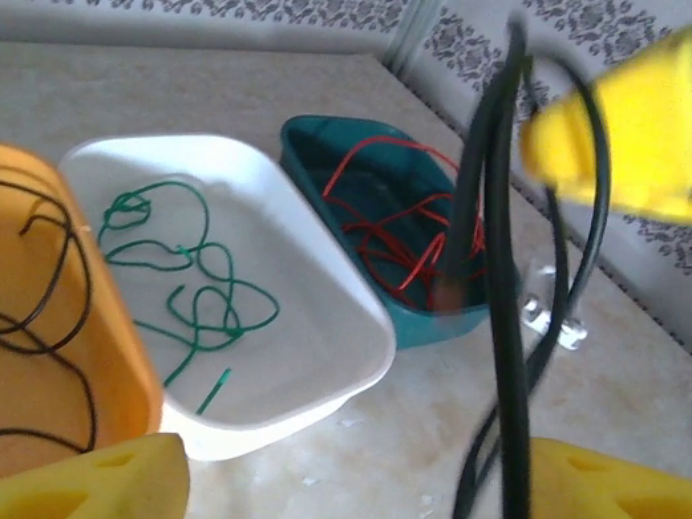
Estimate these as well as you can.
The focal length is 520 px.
Question: In this picture, how far from the camera is point (587, 157)? No need to be exact.
Answer: 0.13 metres

Question: Camera-to-point (676, 316) range? No need to be exact.
Answer: 0.66 metres

Question: How far is it from point (331, 51) over to point (667, 155)? No need to be exact.
Answer: 0.75 metres

Question: How far would I have to move to get from point (690, 36) to point (473, 283) in a straight line? No need to be exact.
Answer: 0.36 metres

Question: Find the distance between point (667, 155) and the camera. No need to be exact.
Answer: 0.12 metres

